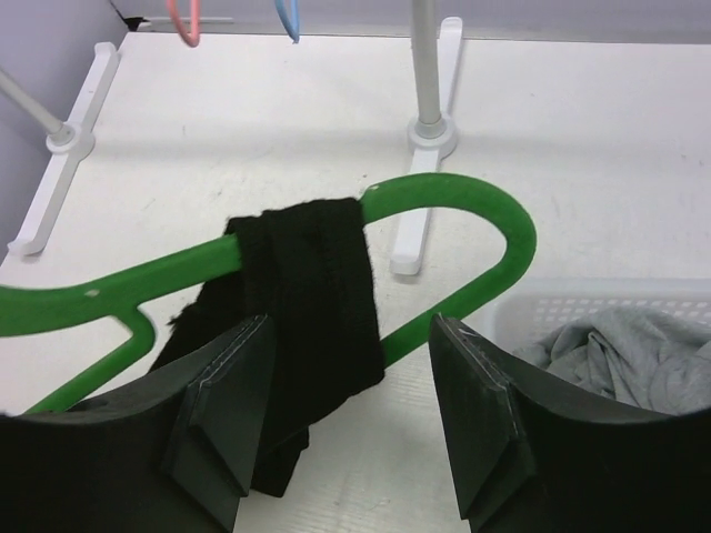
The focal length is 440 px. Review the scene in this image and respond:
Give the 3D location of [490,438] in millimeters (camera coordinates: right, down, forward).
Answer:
(29, 36, 91)

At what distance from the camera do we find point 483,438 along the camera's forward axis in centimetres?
9.6

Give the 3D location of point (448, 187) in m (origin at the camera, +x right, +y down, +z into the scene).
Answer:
(0.031, -0.025, 0.143)

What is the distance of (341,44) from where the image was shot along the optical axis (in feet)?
2.094

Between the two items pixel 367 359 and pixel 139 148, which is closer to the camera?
pixel 367 359

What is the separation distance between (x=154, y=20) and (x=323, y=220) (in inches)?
32.22

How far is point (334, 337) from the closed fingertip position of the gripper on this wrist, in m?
0.009

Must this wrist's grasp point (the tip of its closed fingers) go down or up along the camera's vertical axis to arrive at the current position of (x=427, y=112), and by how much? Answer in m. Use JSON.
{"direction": "up", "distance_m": 0.188}

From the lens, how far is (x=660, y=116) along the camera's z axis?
49.8 centimetres

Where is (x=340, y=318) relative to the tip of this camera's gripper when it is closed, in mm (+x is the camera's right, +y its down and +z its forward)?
(-1, 0, 2)

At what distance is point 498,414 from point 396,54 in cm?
61.7

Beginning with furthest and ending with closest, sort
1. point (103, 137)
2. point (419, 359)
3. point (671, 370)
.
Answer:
point (103, 137) > point (419, 359) > point (671, 370)

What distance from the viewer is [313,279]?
0.470 ft

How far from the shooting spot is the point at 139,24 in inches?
30.30

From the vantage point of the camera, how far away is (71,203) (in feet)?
2.017

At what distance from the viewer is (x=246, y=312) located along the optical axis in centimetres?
14.8

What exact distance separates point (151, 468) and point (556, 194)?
0.503 meters

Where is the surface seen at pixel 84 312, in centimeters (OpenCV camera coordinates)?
(-8.2, 1.5, 13.2)

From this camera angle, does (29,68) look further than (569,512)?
Yes

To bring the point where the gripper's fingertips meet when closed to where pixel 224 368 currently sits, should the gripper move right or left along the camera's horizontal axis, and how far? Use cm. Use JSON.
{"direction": "left", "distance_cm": 2.6}

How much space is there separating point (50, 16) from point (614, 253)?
0.835 m

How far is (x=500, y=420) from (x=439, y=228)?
42.1cm

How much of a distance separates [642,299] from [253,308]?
0.316m

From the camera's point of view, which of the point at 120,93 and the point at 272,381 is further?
the point at 120,93

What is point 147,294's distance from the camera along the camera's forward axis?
0.135 meters

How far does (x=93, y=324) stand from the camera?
20.87 inches

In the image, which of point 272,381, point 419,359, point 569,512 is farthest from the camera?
point 419,359
